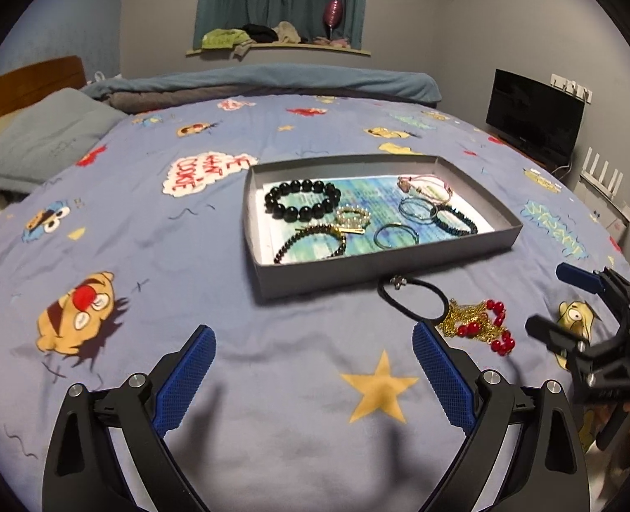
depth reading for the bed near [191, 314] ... 0.173 meters
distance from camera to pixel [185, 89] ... 0.818 meters
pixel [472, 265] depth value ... 0.218 meters
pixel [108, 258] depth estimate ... 0.206 meters
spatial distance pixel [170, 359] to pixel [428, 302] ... 0.181 meters
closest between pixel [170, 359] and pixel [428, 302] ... pixel [170, 359]
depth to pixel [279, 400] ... 0.131 meters
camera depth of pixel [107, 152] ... 0.433 meters
